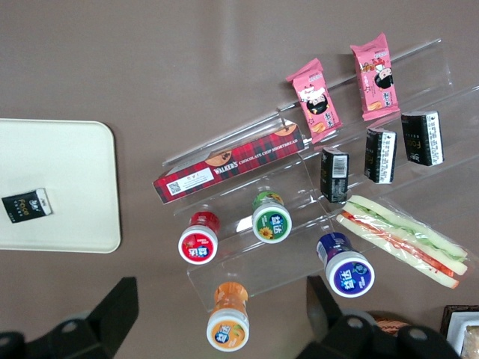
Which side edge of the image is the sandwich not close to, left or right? Left.
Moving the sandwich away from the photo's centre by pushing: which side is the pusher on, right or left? Left.
